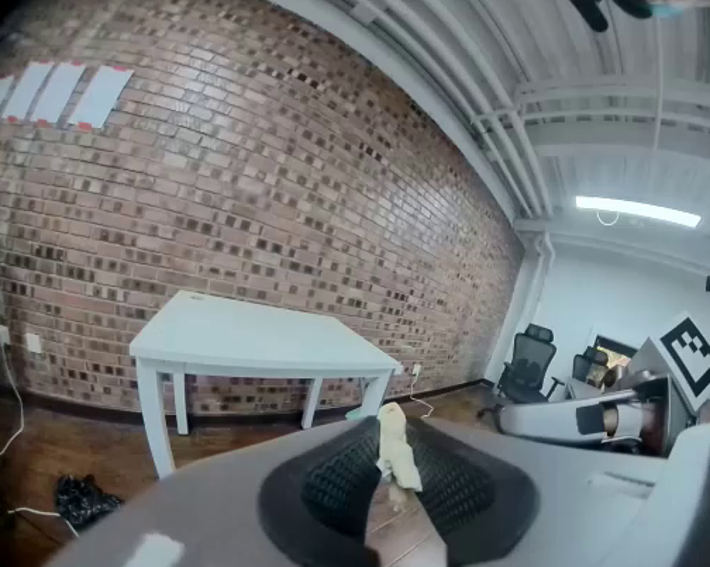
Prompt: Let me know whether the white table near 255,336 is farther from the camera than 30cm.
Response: yes

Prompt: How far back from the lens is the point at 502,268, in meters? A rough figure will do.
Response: 2.37m

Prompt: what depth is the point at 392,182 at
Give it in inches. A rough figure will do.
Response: 51in

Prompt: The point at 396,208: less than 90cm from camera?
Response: no

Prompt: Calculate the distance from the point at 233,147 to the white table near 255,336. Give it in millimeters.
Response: 843mm

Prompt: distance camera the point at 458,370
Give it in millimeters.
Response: 2218mm

